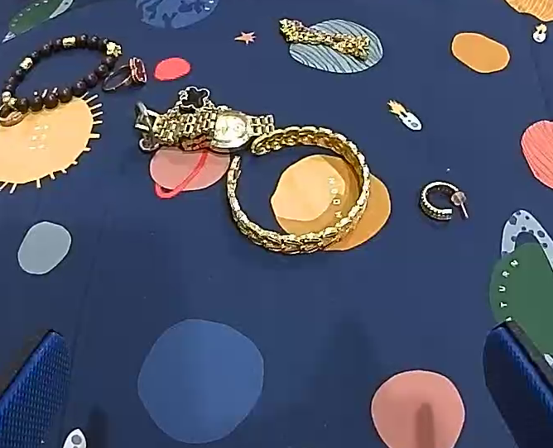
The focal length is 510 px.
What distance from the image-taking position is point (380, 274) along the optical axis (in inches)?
7.27

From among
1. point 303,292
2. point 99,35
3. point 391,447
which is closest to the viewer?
point 391,447

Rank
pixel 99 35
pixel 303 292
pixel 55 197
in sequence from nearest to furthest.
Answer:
pixel 303 292 → pixel 55 197 → pixel 99 35

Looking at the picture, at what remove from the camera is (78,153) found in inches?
8.84

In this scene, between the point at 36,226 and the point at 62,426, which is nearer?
the point at 62,426

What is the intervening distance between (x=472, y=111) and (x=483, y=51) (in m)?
0.054

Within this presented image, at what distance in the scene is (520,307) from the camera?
0.568ft

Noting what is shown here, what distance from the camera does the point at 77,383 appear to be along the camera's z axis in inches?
6.41

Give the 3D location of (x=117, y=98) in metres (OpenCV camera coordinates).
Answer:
(-0.080, -0.063, 0.245)

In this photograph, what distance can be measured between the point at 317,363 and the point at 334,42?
0.176 metres

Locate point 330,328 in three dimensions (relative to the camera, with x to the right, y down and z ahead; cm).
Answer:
(1.9, 3.6, 17.3)

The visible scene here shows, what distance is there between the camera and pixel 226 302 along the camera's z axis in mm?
180

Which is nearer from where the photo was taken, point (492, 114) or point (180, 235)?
point (180, 235)

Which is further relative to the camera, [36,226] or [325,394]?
[36,226]

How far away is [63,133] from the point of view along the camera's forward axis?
23.2cm

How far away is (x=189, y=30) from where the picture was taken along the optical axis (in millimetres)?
274

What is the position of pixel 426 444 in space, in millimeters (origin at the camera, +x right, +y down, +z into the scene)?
(47, 71, 148)

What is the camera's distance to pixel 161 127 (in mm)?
222

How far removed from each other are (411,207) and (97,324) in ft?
0.423

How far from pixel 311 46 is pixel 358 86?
0.041 meters

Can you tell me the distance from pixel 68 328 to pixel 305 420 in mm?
90

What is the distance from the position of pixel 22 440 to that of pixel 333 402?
10.0cm

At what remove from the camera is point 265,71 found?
0.253m
